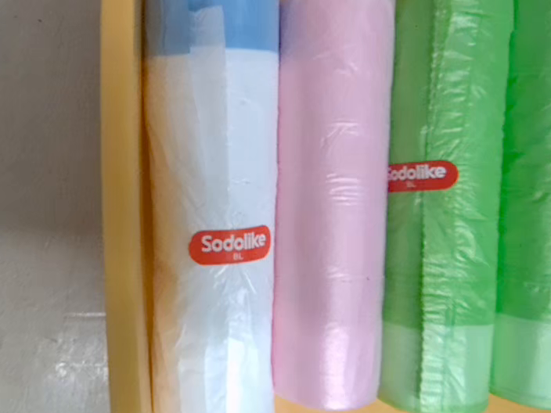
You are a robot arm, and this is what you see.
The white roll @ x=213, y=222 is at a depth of 15.5 centimeters.
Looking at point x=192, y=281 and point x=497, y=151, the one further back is point x=497, y=151.
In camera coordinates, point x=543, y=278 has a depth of 19.4 centimeters.
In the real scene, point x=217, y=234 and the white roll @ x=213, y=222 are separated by 0.4 centimeters, point to point.
